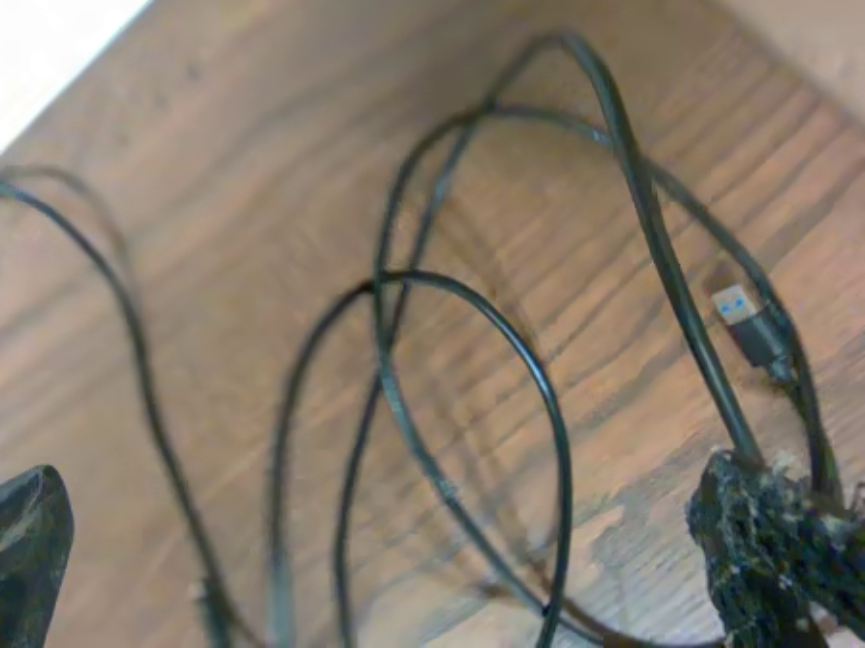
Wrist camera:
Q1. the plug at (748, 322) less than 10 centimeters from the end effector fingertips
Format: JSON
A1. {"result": false}

